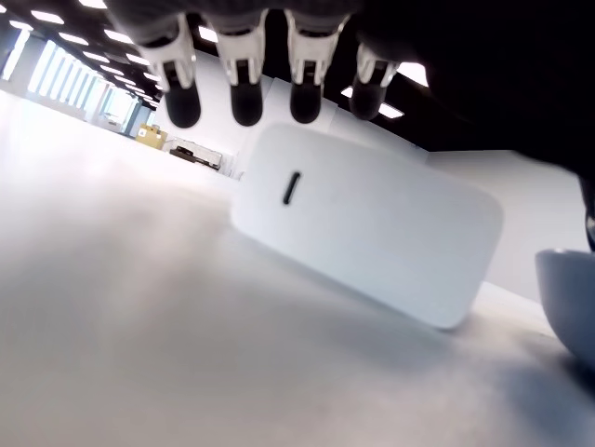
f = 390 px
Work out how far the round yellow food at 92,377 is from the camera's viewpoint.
I can't see the round yellow food here.

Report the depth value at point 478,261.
Point 478,261 is at a depth of 67mm.

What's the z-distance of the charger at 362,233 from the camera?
From where the picture was taken, the charger at 362,233 is about 78mm away.

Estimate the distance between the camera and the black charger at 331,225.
This photo doesn't show any black charger.

